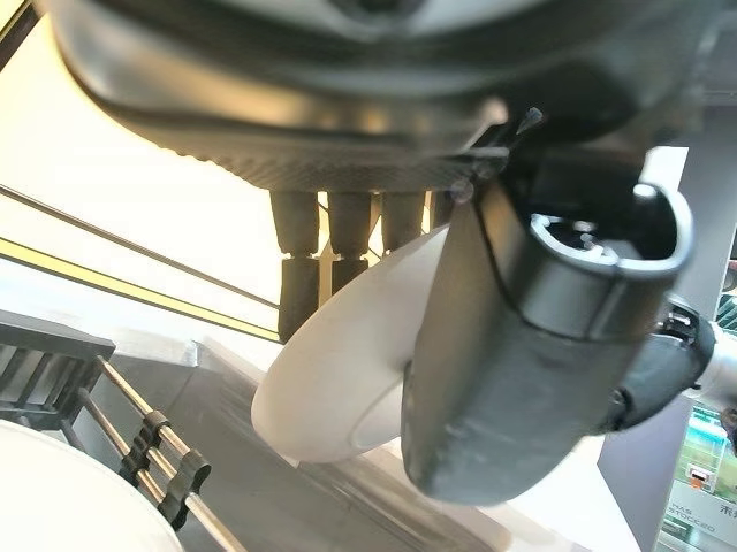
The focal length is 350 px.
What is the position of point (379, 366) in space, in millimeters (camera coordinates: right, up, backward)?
(-2, -23, -104)

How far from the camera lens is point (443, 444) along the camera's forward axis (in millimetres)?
77

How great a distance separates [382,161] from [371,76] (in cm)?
1.8

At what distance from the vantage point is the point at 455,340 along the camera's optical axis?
0.067 meters

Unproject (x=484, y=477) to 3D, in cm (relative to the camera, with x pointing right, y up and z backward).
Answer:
(2.3, -4.4, -8.1)

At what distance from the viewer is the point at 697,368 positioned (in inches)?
9.59

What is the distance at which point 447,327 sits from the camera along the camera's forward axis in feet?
0.227

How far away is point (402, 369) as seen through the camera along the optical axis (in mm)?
105

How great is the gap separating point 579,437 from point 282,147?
7.7 centimetres

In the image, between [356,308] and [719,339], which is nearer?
[356,308]

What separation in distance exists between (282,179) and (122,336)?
15.28 inches

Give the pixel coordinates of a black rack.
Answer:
(128, 431)

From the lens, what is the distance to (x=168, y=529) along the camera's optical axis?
0.193 metres

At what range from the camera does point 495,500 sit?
0.089 m

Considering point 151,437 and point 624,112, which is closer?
point 624,112

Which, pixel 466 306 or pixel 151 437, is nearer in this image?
pixel 466 306

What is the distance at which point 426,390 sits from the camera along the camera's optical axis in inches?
3.12

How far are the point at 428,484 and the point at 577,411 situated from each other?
43 millimetres
